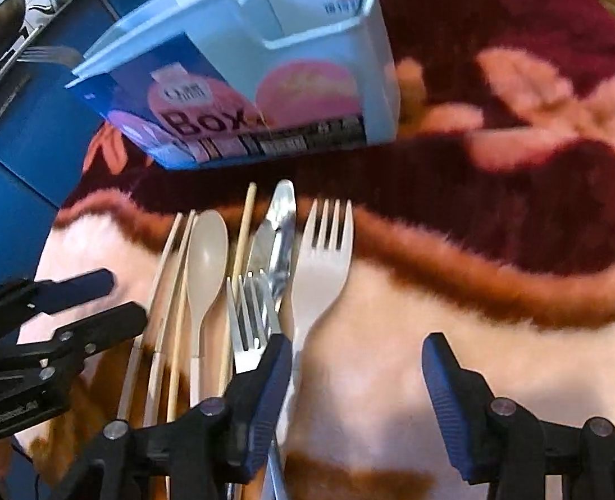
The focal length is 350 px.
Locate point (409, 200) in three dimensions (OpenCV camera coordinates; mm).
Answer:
(47, -23, 156)

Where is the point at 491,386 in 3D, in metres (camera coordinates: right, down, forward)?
(0.067, 0.052, 0.109)

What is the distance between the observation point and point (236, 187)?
0.206 m

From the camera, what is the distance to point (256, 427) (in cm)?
7.6

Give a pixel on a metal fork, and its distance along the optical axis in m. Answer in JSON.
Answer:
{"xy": [250, 314], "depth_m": 0.156}

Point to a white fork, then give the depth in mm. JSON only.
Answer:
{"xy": [326, 258], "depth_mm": 159}

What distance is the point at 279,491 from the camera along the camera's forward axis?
0.116 metres

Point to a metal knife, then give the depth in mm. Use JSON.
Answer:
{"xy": [278, 235], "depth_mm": 173}

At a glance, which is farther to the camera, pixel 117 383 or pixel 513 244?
pixel 117 383

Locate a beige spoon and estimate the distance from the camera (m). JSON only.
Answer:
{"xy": [206, 263], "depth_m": 0.181}

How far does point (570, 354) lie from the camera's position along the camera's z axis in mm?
99

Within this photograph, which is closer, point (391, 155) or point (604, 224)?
point (604, 224)

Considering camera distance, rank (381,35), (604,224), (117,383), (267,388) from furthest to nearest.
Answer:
(117,383)
(381,35)
(604,224)
(267,388)

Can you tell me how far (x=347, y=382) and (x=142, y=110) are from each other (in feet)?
0.586

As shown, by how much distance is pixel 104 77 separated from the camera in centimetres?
14.3

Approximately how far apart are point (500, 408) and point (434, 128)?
16.9cm

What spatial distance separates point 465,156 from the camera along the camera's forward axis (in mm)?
153

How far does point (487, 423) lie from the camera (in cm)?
6.7

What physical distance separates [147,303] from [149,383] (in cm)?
5.1

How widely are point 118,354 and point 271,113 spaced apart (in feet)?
0.569

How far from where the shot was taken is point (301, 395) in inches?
5.42
